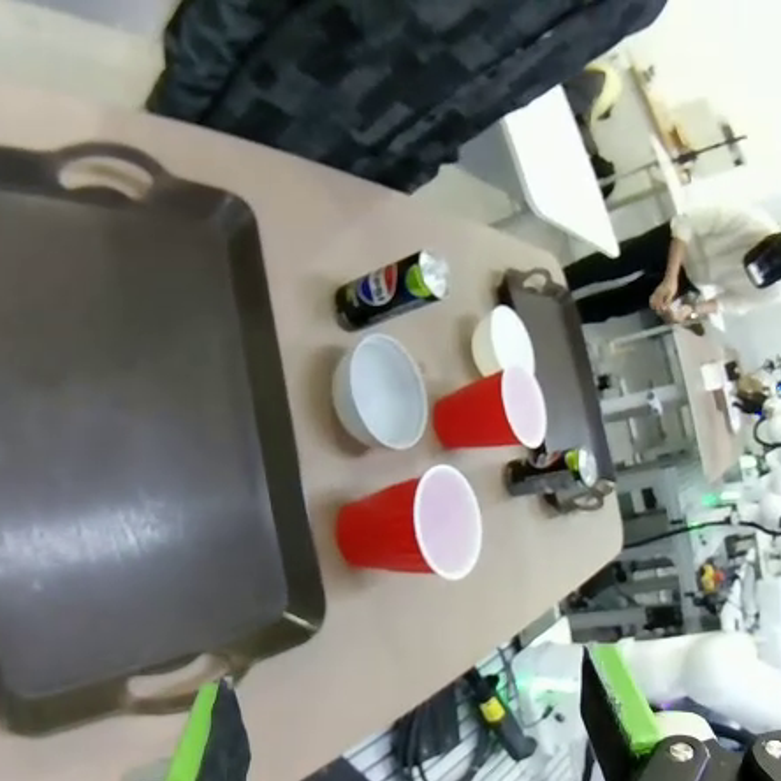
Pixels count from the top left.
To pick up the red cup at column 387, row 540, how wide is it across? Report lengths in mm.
About 81 millimeters, judging by the image.

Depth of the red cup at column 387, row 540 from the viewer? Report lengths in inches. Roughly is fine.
21 inches from the camera.

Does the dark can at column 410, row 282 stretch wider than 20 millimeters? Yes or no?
yes

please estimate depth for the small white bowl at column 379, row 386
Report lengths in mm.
About 649 millimeters from the camera.

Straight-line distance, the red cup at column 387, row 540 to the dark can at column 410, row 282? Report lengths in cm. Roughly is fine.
Straight line: 24 centimeters.

